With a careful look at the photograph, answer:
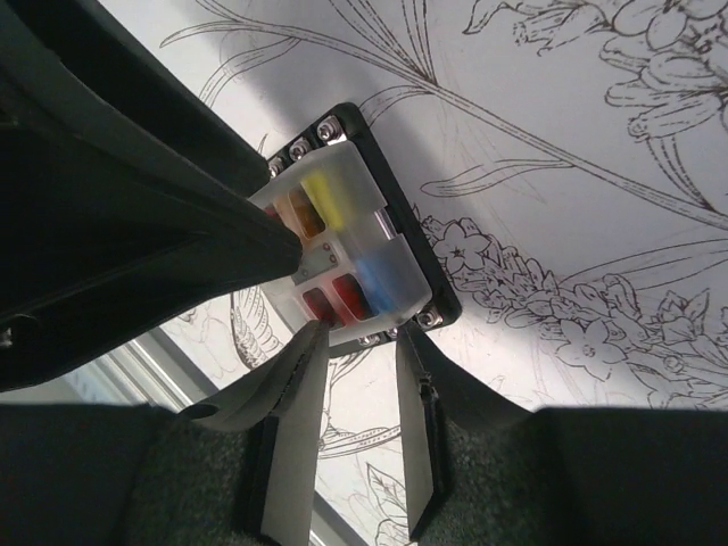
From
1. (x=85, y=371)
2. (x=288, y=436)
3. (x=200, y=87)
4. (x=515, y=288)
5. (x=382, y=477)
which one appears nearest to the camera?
(x=288, y=436)

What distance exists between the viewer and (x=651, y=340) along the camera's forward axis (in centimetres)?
13.2

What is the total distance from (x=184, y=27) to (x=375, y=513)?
24.4 centimetres

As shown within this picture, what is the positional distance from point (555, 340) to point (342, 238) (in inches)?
3.06

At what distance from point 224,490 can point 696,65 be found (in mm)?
131

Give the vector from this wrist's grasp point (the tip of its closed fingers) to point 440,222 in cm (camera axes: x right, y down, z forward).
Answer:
(3.1, -3.6, 0.3)

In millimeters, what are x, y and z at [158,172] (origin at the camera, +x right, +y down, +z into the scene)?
(-40, -20, 86)

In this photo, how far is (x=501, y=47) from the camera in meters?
0.123

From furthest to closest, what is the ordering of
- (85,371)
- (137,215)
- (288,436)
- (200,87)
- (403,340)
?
(85,371) → (200,87) → (403,340) → (137,215) → (288,436)

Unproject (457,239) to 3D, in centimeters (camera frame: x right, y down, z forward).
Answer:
(3.1, -1.2, 15.2)

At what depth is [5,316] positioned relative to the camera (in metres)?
0.083

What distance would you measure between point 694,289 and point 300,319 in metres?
0.120

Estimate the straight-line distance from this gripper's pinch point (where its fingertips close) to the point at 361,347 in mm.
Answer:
39

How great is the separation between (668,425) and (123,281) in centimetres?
10.9

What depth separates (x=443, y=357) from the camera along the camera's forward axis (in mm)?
106

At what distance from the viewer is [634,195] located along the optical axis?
120 mm

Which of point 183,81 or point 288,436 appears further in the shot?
point 183,81

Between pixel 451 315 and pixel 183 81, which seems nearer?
pixel 451 315

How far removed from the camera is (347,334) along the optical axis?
0.154m

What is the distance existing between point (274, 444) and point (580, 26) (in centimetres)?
12.1

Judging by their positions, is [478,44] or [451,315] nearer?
[478,44]

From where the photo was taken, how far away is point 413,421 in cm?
9.2

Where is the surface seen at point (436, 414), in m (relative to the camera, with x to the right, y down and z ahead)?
(0.011, 0.023, 0.073)

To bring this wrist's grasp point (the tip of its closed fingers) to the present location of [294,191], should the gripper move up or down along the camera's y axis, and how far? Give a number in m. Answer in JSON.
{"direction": "up", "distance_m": 0.045}

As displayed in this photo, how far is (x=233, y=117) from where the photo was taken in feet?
0.596

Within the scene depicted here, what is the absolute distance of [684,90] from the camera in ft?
0.350

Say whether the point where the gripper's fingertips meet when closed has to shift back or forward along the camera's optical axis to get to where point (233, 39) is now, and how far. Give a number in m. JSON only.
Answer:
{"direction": "forward", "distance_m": 0.018}
